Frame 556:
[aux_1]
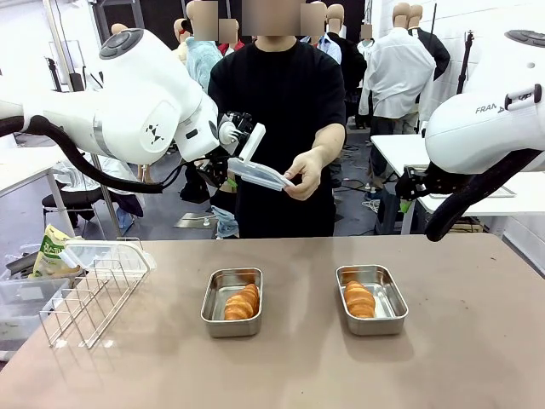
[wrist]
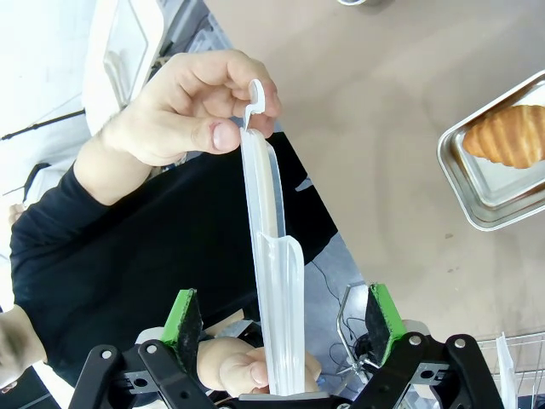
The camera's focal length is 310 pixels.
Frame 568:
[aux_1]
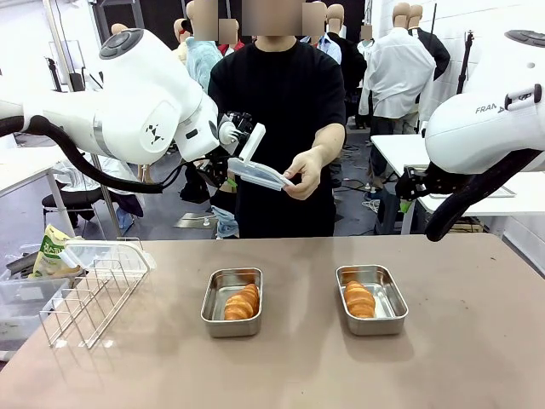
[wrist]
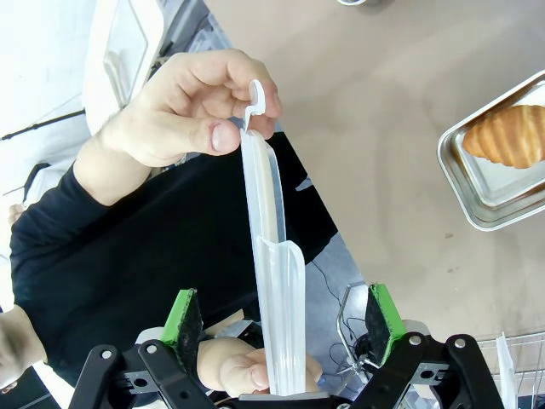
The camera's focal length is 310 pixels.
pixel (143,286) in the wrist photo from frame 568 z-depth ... 18.5 in.
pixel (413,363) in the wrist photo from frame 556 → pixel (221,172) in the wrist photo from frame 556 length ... 21.7 in.
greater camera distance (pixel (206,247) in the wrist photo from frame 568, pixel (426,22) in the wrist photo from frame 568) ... Pixel (206,247) in the wrist photo from frame 568.
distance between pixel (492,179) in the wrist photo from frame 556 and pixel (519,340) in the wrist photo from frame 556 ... 10.7 in.
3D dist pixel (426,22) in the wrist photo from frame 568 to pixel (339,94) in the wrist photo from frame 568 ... 6.7 in.
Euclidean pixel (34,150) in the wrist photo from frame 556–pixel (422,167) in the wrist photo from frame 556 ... 121.7 in.
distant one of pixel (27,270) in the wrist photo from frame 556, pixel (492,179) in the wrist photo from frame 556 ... Pixel (27,270) in the wrist photo from frame 556.
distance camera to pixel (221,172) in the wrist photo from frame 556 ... 23.6 in.
